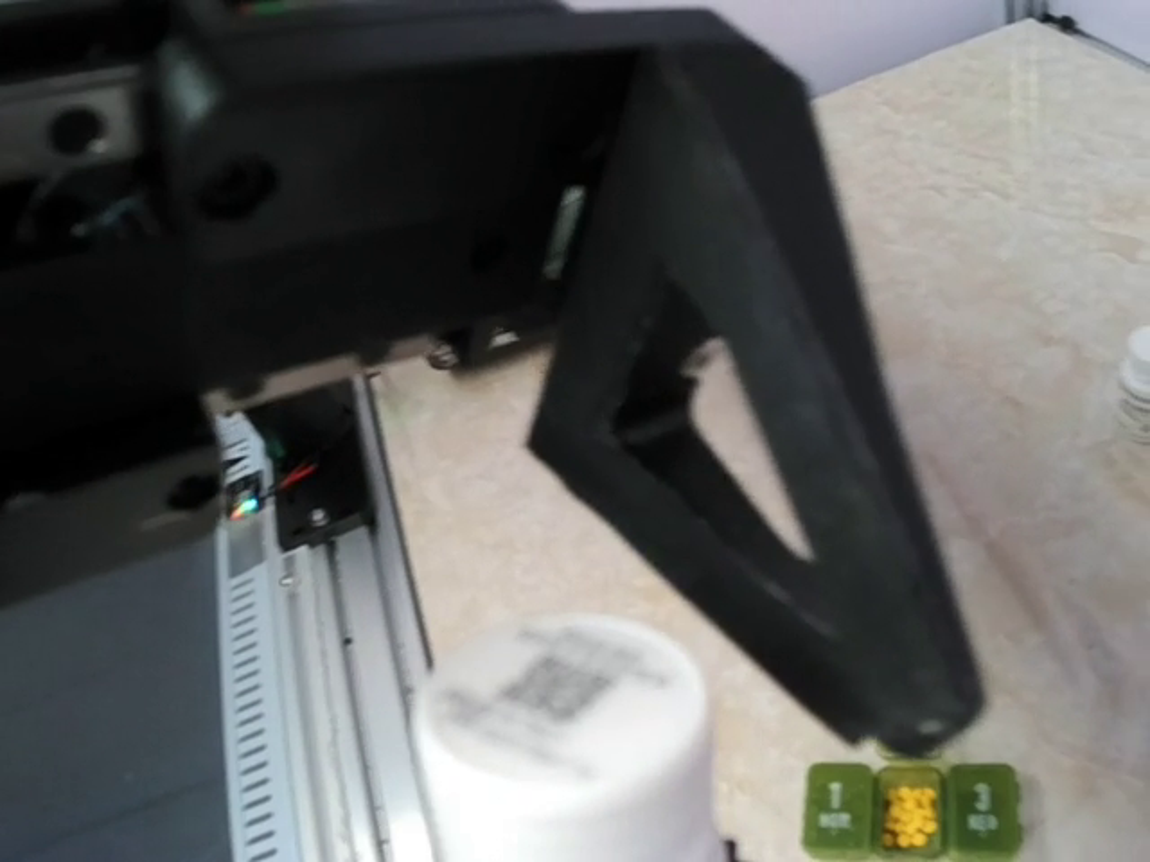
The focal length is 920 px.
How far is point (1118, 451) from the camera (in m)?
0.45
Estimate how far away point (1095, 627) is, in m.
0.39
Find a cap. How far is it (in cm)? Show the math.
Pixel: (565, 726)
Endpoints: (415, 738), (710, 738)
Apparent span = 710 − 415 = 295 px
Physical span ≈ 2.5 cm
Depth = focal length × physical span / apparent span = 920 × 2.5 / 295 = 7.8 cm
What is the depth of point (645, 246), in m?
0.10
